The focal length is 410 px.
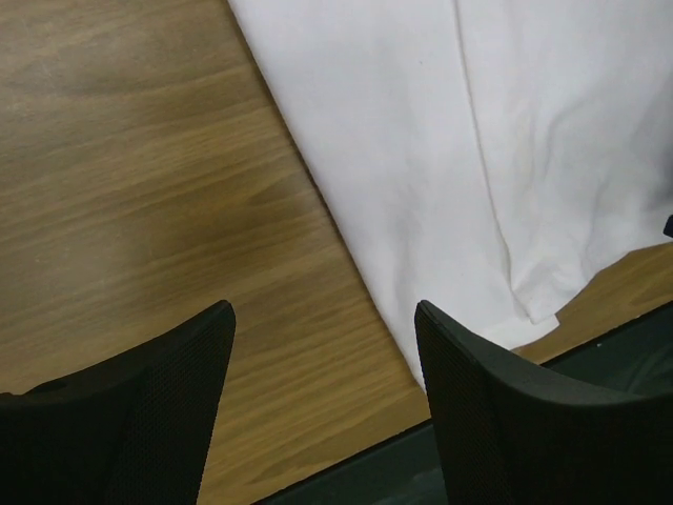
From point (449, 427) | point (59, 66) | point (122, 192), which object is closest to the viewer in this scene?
point (449, 427)

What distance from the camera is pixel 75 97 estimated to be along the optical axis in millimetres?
152

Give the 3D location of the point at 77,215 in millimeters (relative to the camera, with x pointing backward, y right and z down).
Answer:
(-166, -106, -17)

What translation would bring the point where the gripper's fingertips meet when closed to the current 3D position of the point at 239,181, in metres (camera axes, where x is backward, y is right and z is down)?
(-0.033, -0.038, -0.052)

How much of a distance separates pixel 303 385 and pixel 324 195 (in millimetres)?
110

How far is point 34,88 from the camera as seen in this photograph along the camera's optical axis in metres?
0.147

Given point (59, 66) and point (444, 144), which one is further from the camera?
point (444, 144)

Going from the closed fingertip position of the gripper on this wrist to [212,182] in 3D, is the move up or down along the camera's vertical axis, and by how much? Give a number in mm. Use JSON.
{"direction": "up", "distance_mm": 51}

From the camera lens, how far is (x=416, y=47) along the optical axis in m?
0.186

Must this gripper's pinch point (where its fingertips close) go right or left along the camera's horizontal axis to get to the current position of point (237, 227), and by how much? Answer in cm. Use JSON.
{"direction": "left", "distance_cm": 4.1}

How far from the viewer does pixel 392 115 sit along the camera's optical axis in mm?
193

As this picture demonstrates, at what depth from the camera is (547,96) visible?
219 mm

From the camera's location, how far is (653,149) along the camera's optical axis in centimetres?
25.3

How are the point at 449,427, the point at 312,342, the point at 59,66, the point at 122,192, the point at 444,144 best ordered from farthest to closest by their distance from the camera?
1. the point at 312,342
2. the point at 444,144
3. the point at 122,192
4. the point at 59,66
5. the point at 449,427

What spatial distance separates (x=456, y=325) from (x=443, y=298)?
119mm

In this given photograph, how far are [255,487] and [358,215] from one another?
17.8cm

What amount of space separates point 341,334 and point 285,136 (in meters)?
0.110

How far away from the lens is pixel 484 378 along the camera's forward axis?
0.262ft

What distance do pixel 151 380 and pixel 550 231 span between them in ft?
0.746

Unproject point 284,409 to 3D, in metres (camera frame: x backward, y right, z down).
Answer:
(-0.236, -0.031, 0.087)

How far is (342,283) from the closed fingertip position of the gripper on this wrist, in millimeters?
70

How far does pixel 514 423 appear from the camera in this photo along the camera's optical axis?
0.066 metres

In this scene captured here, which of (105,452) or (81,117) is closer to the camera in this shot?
(105,452)

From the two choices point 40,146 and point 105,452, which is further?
point 40,146

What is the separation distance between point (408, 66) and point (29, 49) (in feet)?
0.485

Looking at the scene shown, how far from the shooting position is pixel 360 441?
0.870 ft

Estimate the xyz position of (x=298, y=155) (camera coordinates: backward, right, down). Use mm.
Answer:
(-187, -19, -47)
